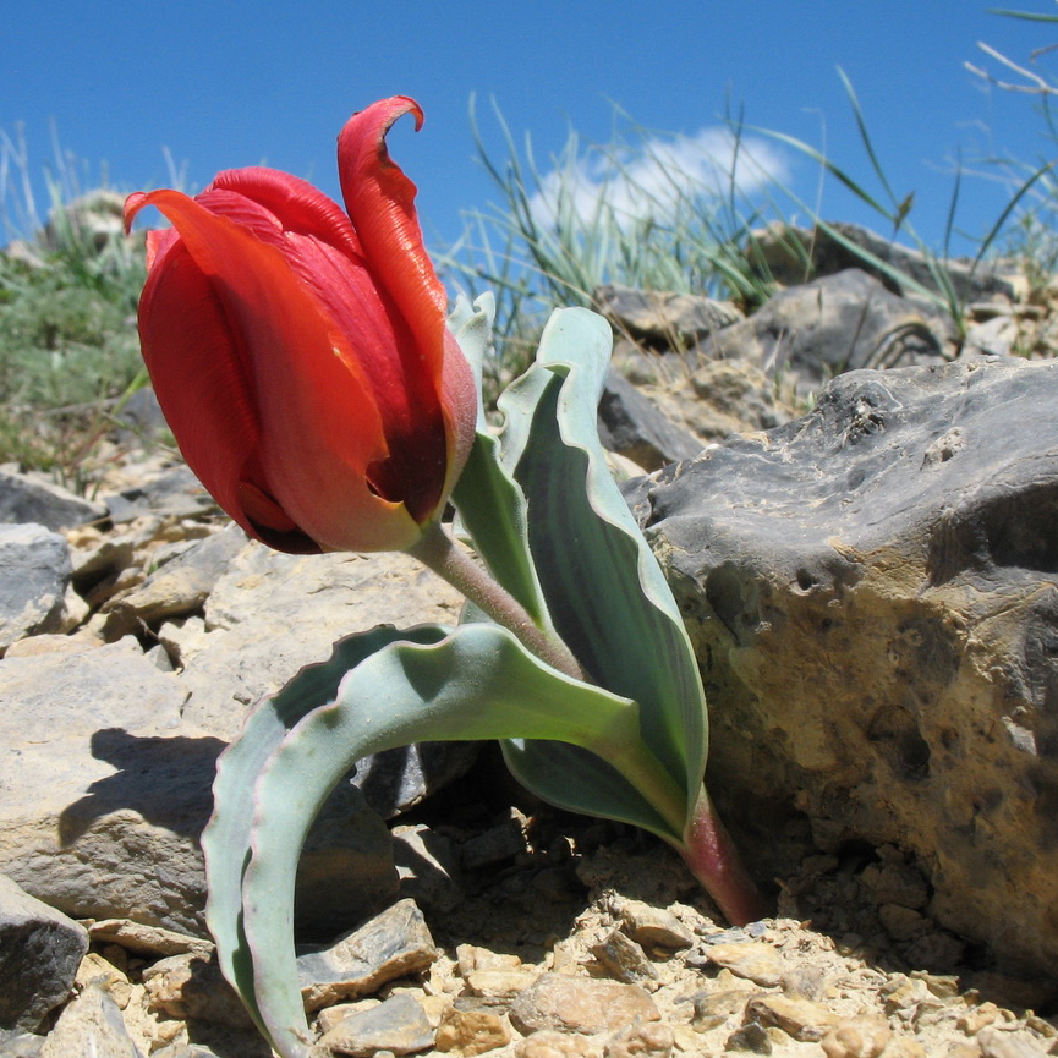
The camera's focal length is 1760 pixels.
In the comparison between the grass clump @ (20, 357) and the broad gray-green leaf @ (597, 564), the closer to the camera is the broad gray-green leaf.
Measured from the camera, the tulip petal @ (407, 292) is 286 millimetres away.
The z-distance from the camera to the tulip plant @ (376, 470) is 290 millimetres.
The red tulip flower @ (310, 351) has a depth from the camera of 277 millimetres.
